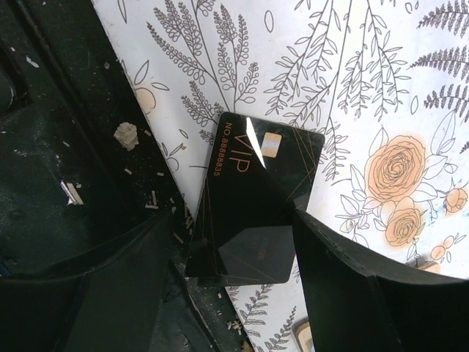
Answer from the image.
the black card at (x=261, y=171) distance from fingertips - 2.9 centimetres
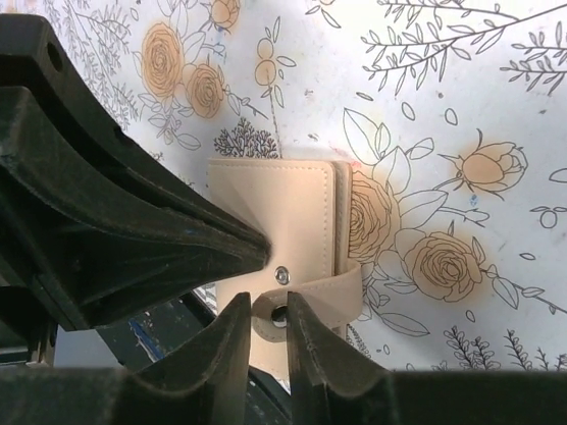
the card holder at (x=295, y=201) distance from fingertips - 4.7 centimetres
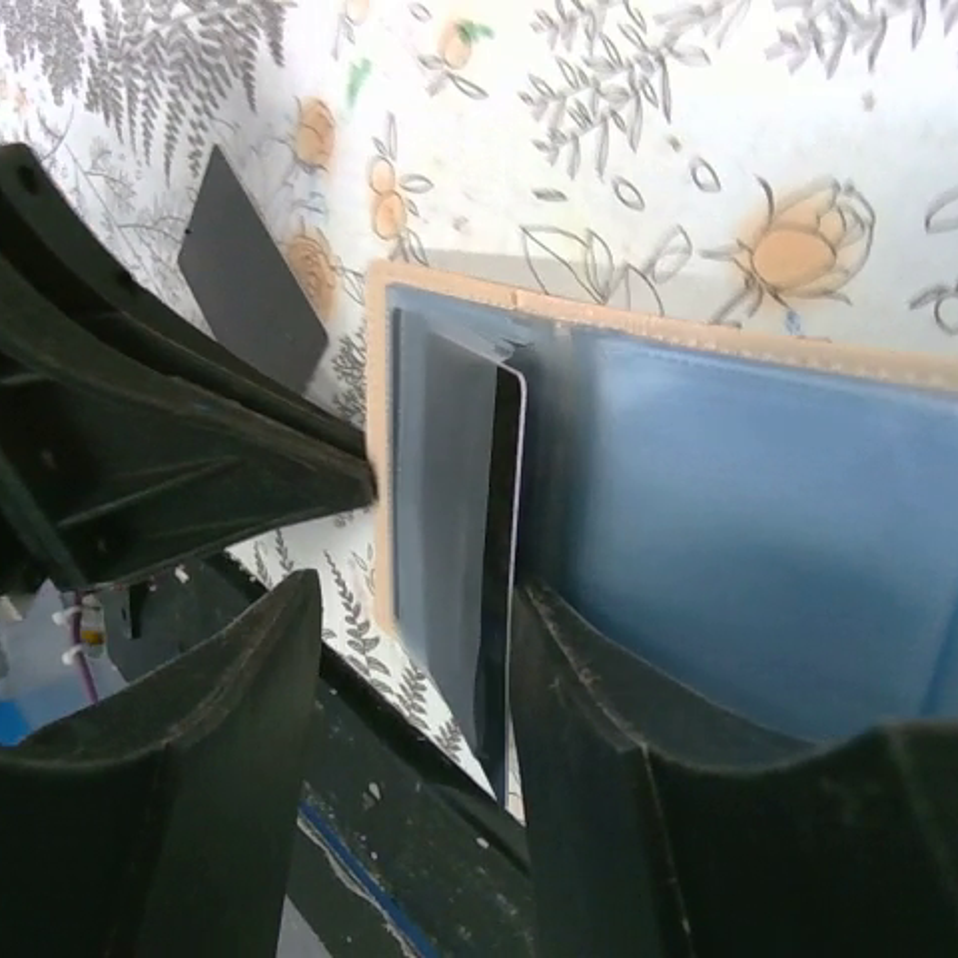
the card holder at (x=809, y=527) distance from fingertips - 7.0 centimetres
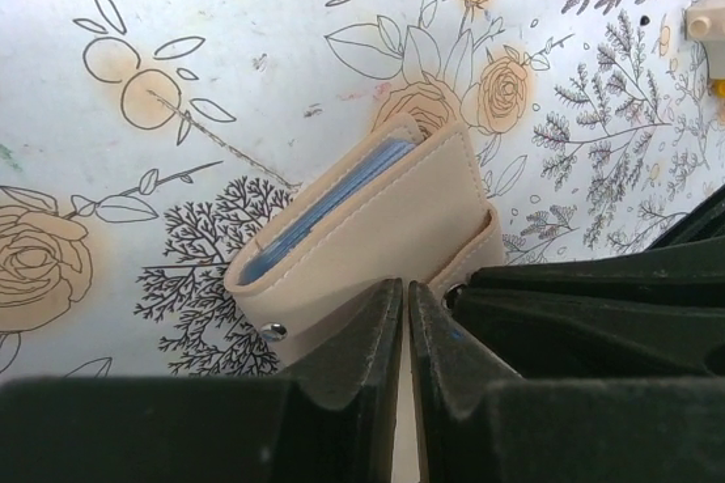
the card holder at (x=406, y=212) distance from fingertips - 2.4 centimetres
